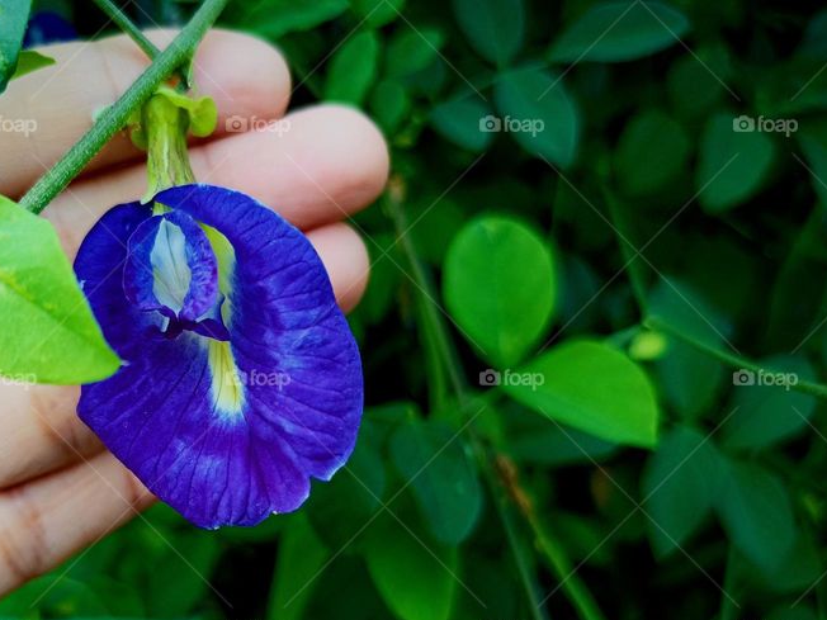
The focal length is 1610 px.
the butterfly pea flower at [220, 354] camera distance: 22.3cm.
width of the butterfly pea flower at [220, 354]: 3.7cm.
